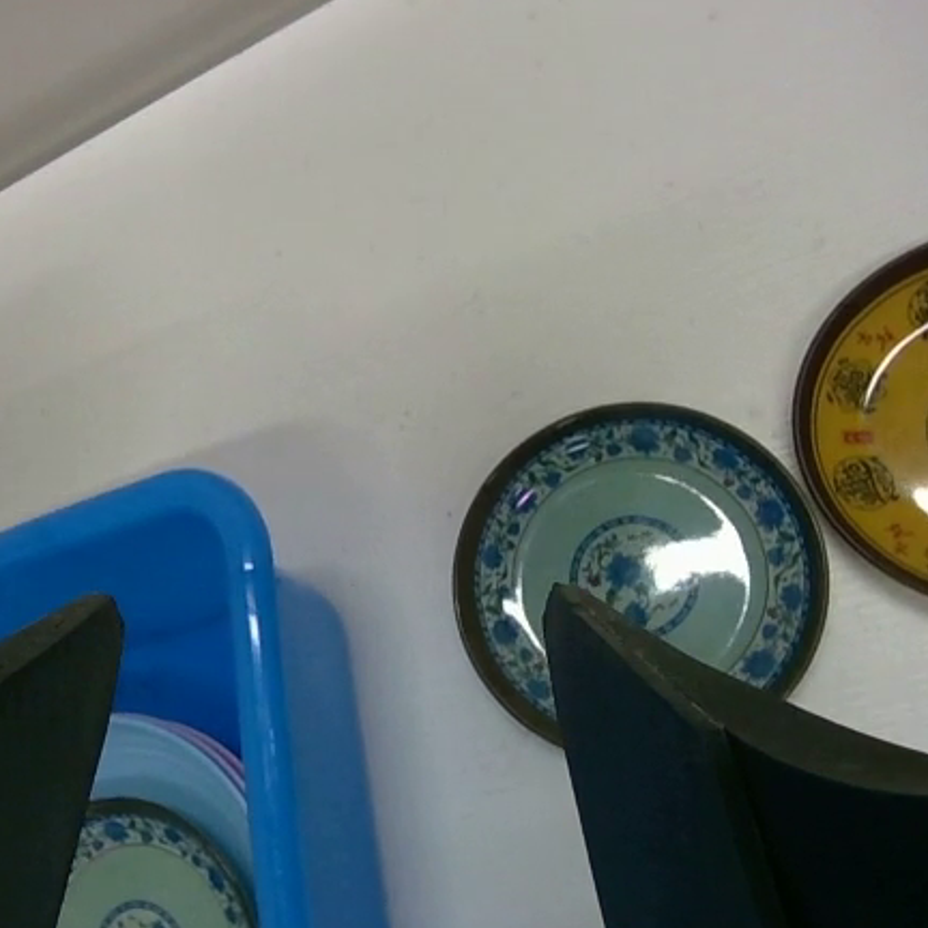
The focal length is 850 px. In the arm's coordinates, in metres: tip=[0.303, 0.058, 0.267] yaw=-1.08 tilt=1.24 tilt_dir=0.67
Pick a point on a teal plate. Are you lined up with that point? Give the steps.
Teal plate: pixel (641, 561)
Going straight down, the gripper lands at: (619, 707)
Error right in the picture ≈ 0.016 m
Error up in the picture ≈ 0.060 m
Picture right, in the arm's axes = (cos(yaw), sin(yaw)) = (cos(-1.08), sin(-1.08)) = (0.471, -0.882)
Picture up, in the arm's axes = (-sin(yaw), cos(yaw)) = (0.882, 0.471)
Move = error right × picture right + error up × picture up = 0.016 × (0.471, -0.882) + 0.060 × (0.882, 0.471) = (0.060, 0.014) m
Goal = tip + move = (0.303, 0.058) + (0.060, 0.014) = (0.363, 0.072) m
Length of the move = √(0.060² + 0.014²) = 0.062 m
Lined up (within 0.02 m)? 0.062 ≥ 0.02, so no
